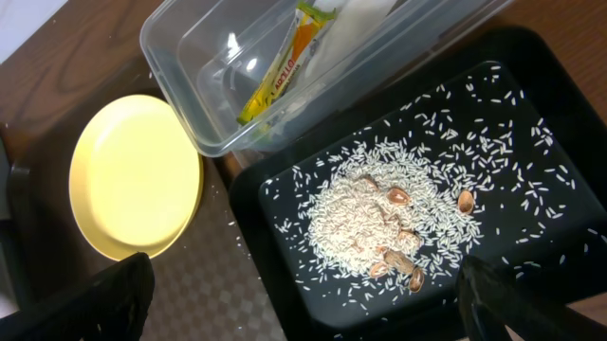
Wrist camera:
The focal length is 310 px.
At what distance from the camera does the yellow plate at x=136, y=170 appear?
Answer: 357 mm
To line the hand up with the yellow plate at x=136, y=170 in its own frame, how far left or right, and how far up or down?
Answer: left 194 mm, then down 78 mm
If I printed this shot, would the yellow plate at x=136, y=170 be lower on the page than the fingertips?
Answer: no
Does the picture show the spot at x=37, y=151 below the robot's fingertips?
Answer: no
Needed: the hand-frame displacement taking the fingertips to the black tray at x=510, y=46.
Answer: right 165 mm, then up 59 mm, then forward 189 mm
